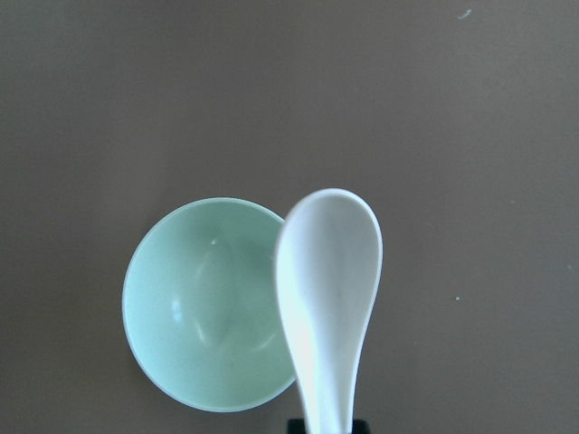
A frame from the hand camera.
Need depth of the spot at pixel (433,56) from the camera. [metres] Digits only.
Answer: 0.316
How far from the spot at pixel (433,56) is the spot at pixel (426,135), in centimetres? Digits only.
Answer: 6.1
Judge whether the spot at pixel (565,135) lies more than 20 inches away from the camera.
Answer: nope
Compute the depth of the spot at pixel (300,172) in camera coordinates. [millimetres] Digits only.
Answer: 324
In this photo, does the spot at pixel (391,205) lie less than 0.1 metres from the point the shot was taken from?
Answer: nope
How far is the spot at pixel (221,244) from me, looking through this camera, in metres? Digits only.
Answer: 0.315
